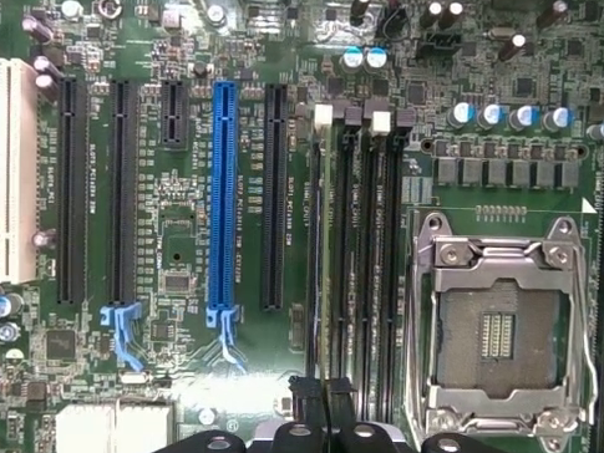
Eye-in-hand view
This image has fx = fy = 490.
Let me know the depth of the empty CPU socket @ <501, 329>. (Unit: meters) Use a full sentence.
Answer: Seen from the camera, the empty CPU socket @ <501, 329> lies at a depth of 0.206 meters.
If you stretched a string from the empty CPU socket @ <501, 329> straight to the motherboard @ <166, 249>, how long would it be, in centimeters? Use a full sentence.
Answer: The straight-line distance between the empty CPU socket @ <501, 329> and the motherboard @ <166, 249> is 14.5 centimeters.
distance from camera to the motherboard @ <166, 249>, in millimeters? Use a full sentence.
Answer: Measured from the camera, the motherboard @ <166, 249> is 204 millimeters away.
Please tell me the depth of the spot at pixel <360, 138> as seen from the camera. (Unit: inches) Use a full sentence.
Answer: The spot at pixel <360, 138> is at a depth of 7.9 inches.
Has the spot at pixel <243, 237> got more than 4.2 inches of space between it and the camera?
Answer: Yep
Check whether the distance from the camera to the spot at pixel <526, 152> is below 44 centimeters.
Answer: Yep
